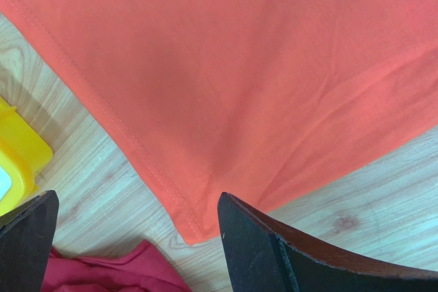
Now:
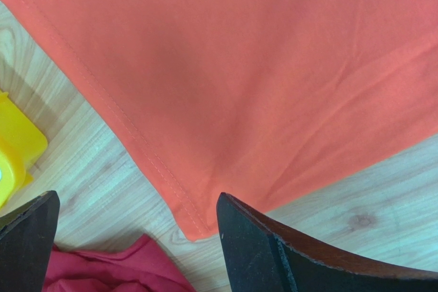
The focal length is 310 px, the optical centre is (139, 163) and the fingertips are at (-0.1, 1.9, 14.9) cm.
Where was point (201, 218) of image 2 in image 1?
[199, 223]
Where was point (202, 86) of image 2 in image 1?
[198, 101]
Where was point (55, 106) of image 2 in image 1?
[61, 120]
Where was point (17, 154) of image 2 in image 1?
[26, 163]
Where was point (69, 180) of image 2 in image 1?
[72, 189]
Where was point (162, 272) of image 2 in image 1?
[161, 275]
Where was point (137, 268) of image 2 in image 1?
[138, 272]
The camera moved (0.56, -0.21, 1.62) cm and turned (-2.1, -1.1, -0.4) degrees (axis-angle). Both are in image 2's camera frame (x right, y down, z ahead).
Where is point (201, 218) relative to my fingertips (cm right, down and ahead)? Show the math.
Match in image 1: (199, 223)
Lens distortion: small
Without the rotation = (199, 223) rotated by (2.1, 1.1, 0.4) degrees = (204, 212)
Shift in y = 212 − 218 = -6 px, too small to triangulate
Depth by eye ≈ 23.6 cm
Right of the camera = (x − centre x) × depth / focal length = (201 − 139) × 23.6 / 310 = 4.7 cm
Down from the camera = (y − centre y) × depth / focal length = (218 − 163) × 23.6 / 310 = 4.2 cm
Offset = (right, down, depth) − fingertips = (4.7, 4.2, 23.6) − (-0.1, 1.9, 14.9) = (4.8, 2.3, 8.7) cm
Between the fingers? no
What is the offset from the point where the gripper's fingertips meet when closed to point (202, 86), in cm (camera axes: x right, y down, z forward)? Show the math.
Match in image 1: (198, 101)
Lens distortion: small
Without the rotation = (198, 101) rotated by (2.1, 1.1, 0.4) degrees = (205, 89)
Shift in x = 205 − 202 = 3 px, too small to triangulate
Depth by eye ≈ 20.0 cm
Right of the camera = (x − centre x) × depth / focal length = (202 − 139) × 20.0 / 310 = 4.1 cm
Down from the camera = (y − centre y) × depth / focal length = (86 − 163) × 20.0 / 310 = -5.0 cm
Offset = (right, down, depth) − fingertips = (4.1, -5.0, 20.0) − (-0.1, 1.9, 14.9) = (4.2, -6.9, 5.1) cm
Between the fingers? no
